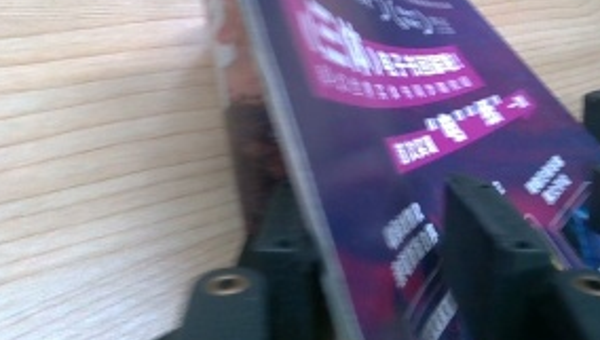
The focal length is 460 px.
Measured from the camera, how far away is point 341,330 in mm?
75

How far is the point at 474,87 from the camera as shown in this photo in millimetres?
185

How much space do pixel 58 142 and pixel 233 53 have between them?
56 millimetres

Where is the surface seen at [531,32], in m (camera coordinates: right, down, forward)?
(0.128, -0.076, 0.246)

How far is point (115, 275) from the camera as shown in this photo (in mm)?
113

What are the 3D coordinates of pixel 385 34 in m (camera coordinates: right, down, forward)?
(0.033, -0.052, 0.177)

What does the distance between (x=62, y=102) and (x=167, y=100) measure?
0.095 feet

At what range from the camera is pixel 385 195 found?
0.105 metres

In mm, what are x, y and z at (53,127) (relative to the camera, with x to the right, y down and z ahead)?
(-67, -11, 131)

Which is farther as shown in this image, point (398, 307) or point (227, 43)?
point (227, 43)

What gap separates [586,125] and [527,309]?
16.1 centimetres

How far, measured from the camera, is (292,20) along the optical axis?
11.3 cm

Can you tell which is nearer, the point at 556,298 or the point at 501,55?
the point at 556,298

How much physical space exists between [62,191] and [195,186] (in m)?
0.033

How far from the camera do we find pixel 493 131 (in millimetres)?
172

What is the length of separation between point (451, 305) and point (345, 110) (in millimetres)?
51

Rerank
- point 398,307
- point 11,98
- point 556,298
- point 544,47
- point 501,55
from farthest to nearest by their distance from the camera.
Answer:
point 544,47 → point 501,55 → point 11,98 → point 398,307 → point 556,298

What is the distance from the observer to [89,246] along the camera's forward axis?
0.115 metres

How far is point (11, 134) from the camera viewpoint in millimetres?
126

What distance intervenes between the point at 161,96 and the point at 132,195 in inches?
1.46

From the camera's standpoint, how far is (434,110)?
0.165 meters

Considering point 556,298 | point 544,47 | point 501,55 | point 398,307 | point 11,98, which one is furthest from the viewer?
point 544,47

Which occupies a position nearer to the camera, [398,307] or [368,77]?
[398,307]
